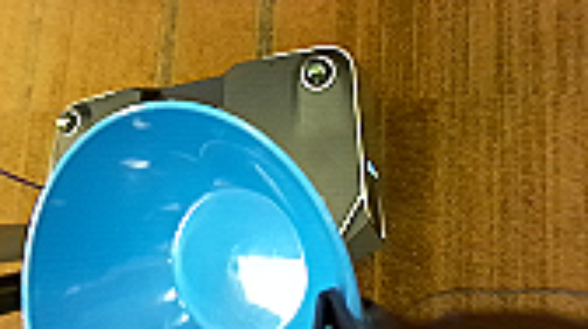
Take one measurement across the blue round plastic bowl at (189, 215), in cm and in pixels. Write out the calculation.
True size ~ 15.3 cm
Opposite edges: (33, 215), (327, 215)
Size in the image = 327 - 33 = 294 px
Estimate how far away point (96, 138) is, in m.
0.155
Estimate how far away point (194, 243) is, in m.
0.196
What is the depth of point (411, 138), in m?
0.698
